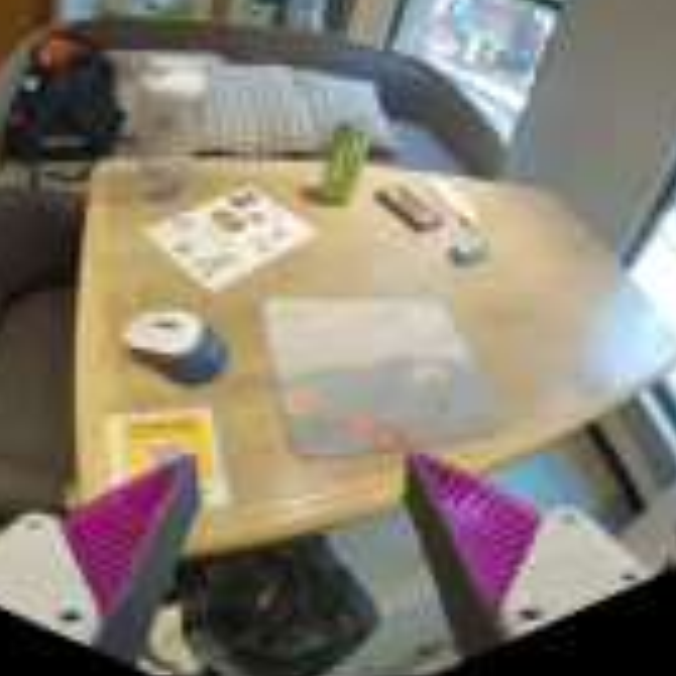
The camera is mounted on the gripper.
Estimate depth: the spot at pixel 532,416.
52.7 centimeters
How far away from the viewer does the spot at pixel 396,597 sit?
100.0 centimeters
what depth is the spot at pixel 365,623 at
85.5 centimeters
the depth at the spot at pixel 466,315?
62.4 centimeters
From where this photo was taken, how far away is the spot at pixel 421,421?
47.6 centimeters
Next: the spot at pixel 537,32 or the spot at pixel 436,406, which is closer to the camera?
the spot at pixel 436,406
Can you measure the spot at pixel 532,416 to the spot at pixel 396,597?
75.2 centimeters
